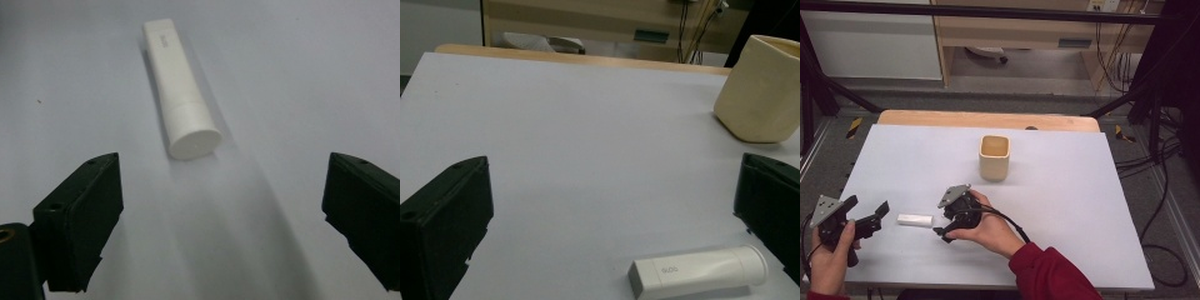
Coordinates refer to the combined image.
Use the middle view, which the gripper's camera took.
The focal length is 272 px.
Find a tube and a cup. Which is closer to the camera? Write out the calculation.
Tube: at (698, 273), depth ≈ 17.0 cm
Cup: at (776, 88), depth ≈ 29.0 cm
Compare the depths: 17.0 < 29.0
Answer: tube
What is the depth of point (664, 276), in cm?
16.6
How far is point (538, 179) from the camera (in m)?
0.235
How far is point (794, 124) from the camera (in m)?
0.324
